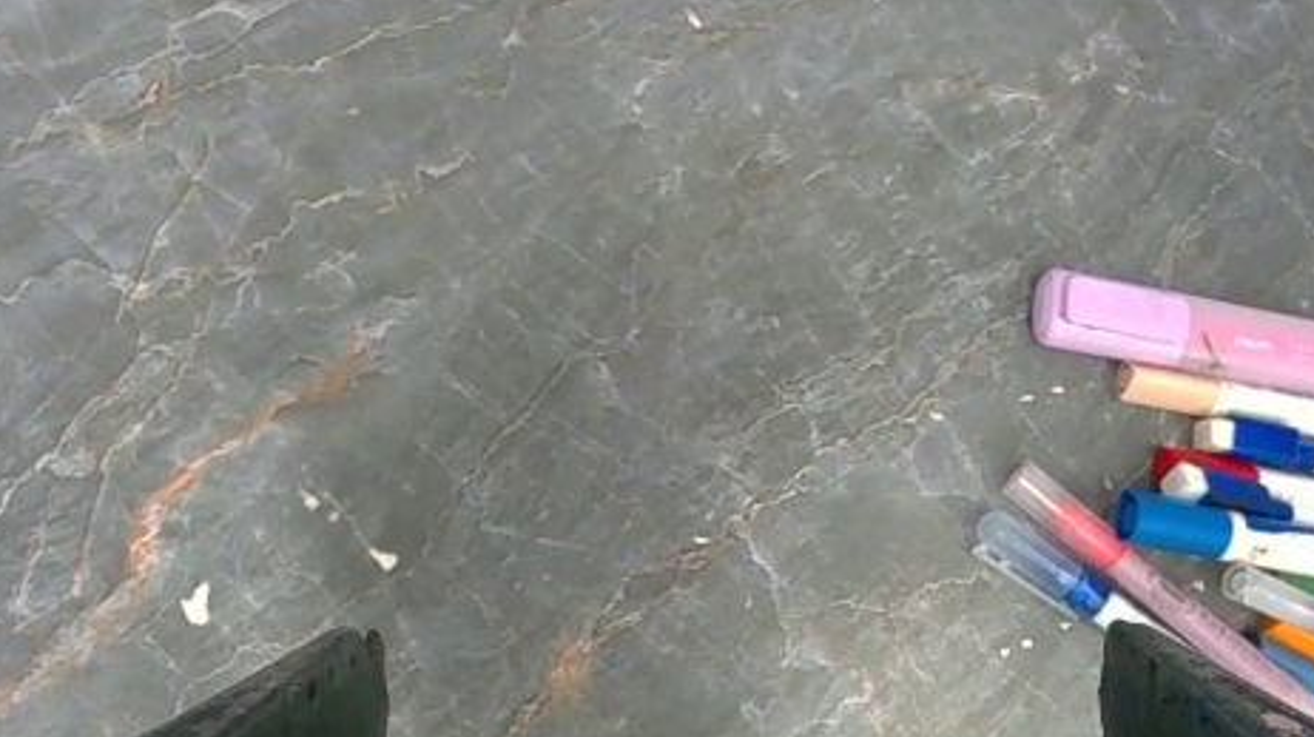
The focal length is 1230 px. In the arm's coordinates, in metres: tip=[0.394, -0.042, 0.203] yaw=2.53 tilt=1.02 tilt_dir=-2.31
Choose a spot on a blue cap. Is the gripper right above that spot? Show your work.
Blue cap: at (1164, 525)
Where the gripper would land: (606, 650)
Offset right in the picture ≈ 0.157 m
Offset up in the picture ≈ 0.033 m
Picture right, in the arm's axes = (cos(yaw), sin(yaw)) = (cos(2.53), sin(2.53)) = (-0.819, 0.574)
Picture up, in the arm's axes = (-sin(yaw), cos(yaw)) = (-0.574, -0.819)
Move = offset right × picture right + offset up × picture up = 0.157 × (-0.819, 0.574) + 0.033 × (-0.574, -0.819) = (-0.148, 0.063) m
Target = tip + move = (0.394, -0.042) + (-0.148, 0.063) = (0.246, 0.021) m
Length of the move = √((-0.148)² + 0.063²) = 0.161 m
Lined up (within 0.02 m)? 0.161 ≥ 0.02, so no
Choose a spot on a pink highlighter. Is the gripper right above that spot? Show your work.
Pink highlighter: at (1113, 320)
Where the gripper would land: (606, 650)
Offset right in the picture ≈ 0.146 m
Offset up in the picture ≈ 0.094 m
Picture right, in the arm's axes = (cos(yaw), sin(yaw)) = (cos(2.53), sin(2.53)) = (-0.819, 0.574)
Picture up, in the arm's axes = (-sin(yaw), cos(yaw)) = (-0.574, -0.819)
Move = offset right × picture right + offset up × picture up = 0.146 × (-0.819, 0.574) + 0.094 × (-0.574, -0.819) = (-0.174, 0.007) m
Target = tip + move = (0.394, -0.042) + (-0.174, 0.007) = (0.220, -0.035) m
Length of the move = √((-0.174)² + 0.007²) = 0.174 m
Lined up (within 0.02 m)? 0.174 ≥ 0.02, so no
